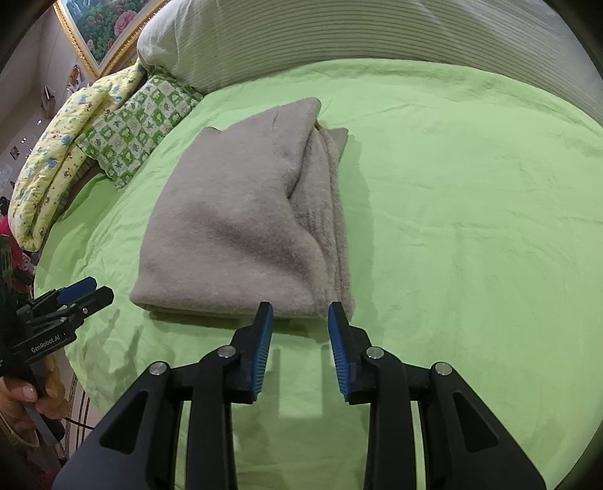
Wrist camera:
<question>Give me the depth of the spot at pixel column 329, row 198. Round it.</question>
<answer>I'd estimate 7 in.</answer>
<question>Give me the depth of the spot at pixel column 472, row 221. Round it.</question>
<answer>I'd estimate 7 in.</answer>
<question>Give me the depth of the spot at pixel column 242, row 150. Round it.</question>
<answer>I'd estimate 9 in.</answer>
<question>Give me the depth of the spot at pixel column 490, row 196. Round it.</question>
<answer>I'd estimate 7 in.</answer>
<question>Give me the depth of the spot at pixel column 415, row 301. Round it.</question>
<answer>I'd estimate 6 in.</answer>
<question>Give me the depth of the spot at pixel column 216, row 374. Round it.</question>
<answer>I'd estimate 3 in.</answer>
